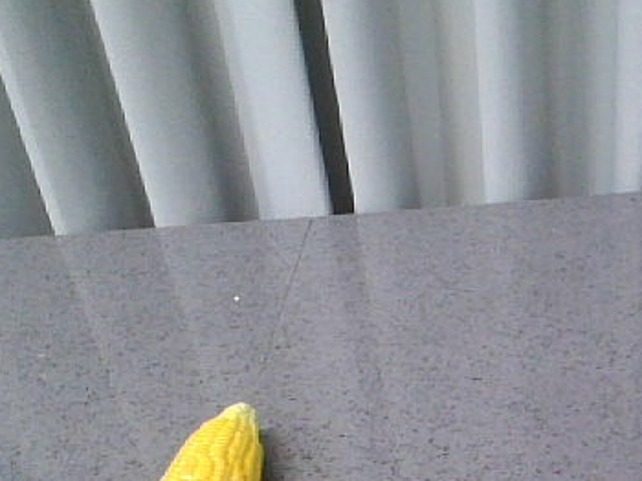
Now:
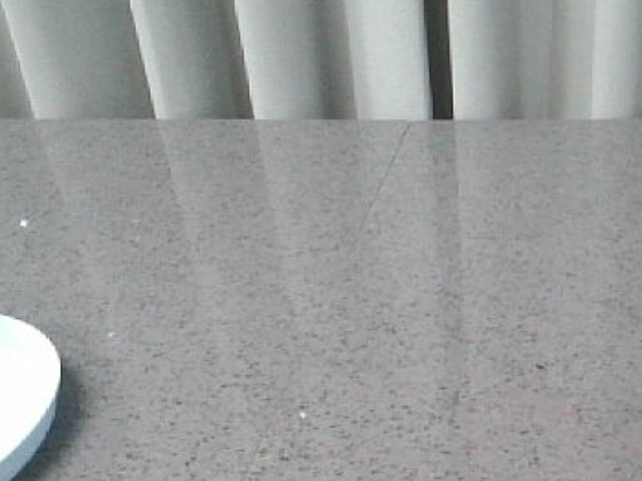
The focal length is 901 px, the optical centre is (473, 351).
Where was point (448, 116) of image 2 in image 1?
[348, 210]
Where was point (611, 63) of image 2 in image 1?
[500, 150]
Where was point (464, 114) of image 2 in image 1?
[365, 207]
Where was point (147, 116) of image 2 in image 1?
[45, 233]
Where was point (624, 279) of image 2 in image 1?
[527, 379]
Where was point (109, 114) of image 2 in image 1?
[5, 233]
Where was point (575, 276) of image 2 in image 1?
[480, 379]
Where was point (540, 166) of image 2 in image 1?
[440, 259]
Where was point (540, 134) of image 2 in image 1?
[438, 224]
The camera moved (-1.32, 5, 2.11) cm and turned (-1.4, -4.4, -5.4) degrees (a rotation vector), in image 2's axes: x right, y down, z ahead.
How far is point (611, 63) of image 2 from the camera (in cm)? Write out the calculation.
Same point in image 1: (500, 150)
Lens distortion: small
Corrected for the turn = (500, 150) rotated by (1.4, 4.4, 5.4) degrees = (590, 132)
Parallax in y = 132 - 63 = 69 px
Pixels from centre = 132 - 351 = -219 px
Depth = (focal length × move down - pixels from centre × move ahead) / parallax = (901 × 5 - (-219) × 2.11) / 69 = (4505 - (-462.09)) / 69 = 4967.09 / 69 = 72.0 cm
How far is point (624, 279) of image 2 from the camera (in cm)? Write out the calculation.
Same point in image 1: (527, 379)
Lens distortion: small
Corrected for the turn = (527, 379) rotated by (1.4, 4.4, 5.4) degrees = (595, 365)
Parallax in y = 365 - 279 = 86 px
Pixels from centre = 365 - 351 = 14 px
Depth = (focal length × move down - pixels from centre × move ahead) / parallax = (901 × 5 - 14 × 2.11) / 86 = (4505 - 29.54) / 86 = 4475.46 / 86 = 52.0 cm
